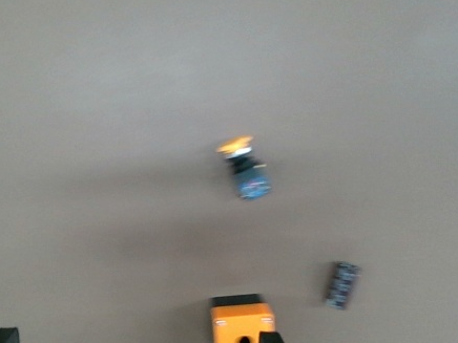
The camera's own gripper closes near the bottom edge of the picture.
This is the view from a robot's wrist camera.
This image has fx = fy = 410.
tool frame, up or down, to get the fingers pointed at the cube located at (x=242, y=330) You'd move down.
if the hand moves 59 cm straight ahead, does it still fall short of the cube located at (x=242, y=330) nope
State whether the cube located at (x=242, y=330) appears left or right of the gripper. Looks like right.
